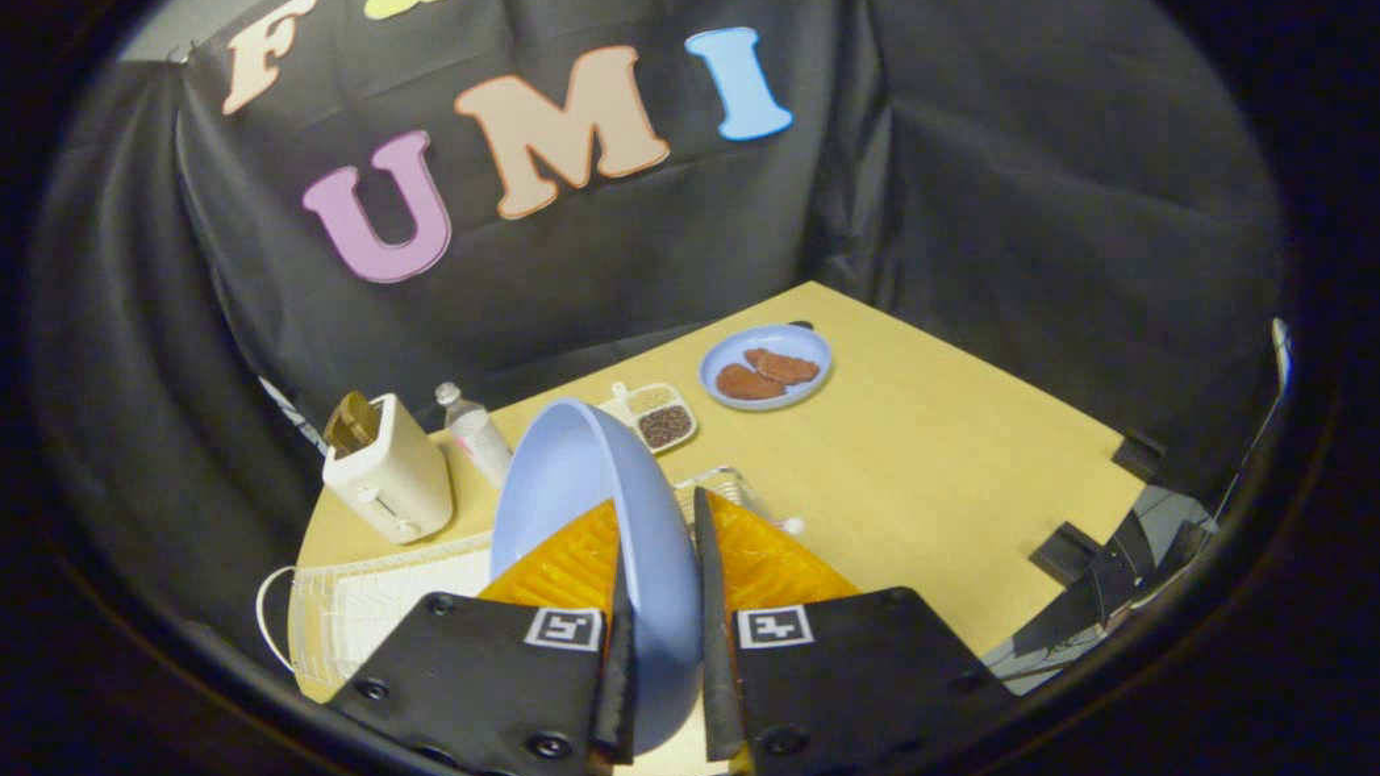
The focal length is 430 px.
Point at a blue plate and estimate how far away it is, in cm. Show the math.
Position in the image: (783, 338)
Edges: (700, 381), (830, 355)
Apparent size = sqrt((830 - 700)^2 + (381 - 355)^2) = 133 px
True size: about 20.8 cm
Distance from the camera = focal length * true size / apparent size = 430 * 20.8 / 133 = 67.2 cm
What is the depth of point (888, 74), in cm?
78.2
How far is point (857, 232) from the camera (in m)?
0.943
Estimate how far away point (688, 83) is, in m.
0.746
